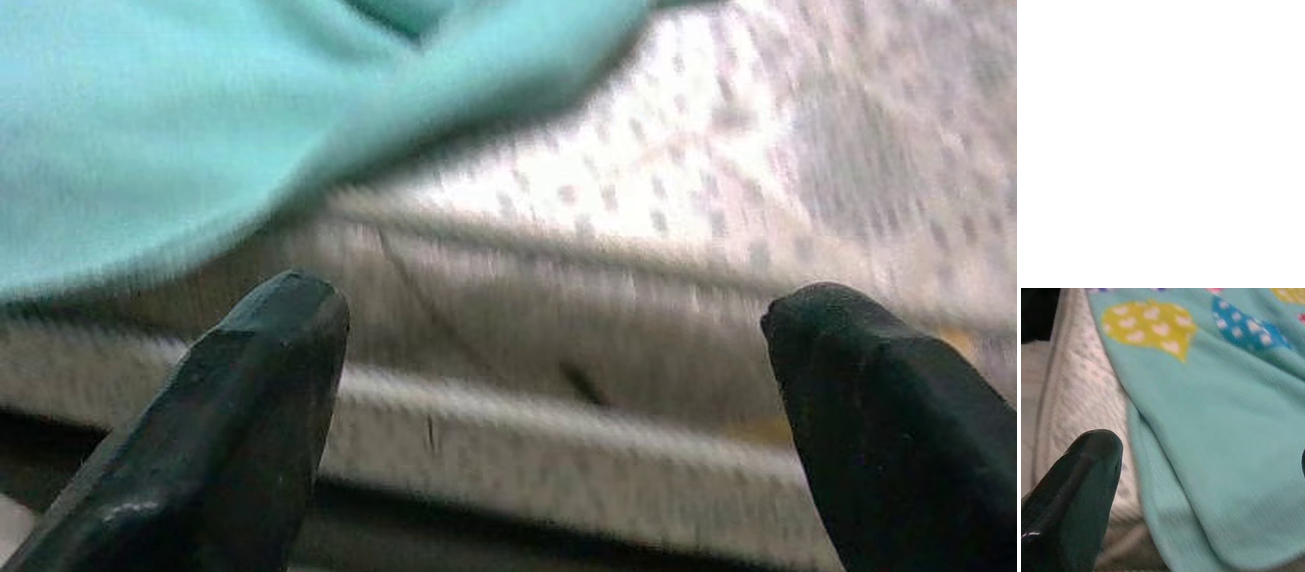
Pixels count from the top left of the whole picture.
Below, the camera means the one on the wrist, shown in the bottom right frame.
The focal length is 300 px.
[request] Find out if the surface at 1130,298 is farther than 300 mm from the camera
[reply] Yep
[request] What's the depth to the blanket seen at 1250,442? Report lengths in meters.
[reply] 0.252 m
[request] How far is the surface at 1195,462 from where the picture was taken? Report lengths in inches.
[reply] 9.4 in
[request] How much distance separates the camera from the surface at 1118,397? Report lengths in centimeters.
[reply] 28.2 cm
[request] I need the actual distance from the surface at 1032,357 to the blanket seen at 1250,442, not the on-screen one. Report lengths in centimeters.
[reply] 89.4 cm
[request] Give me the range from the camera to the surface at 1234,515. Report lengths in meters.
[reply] 0.224 m
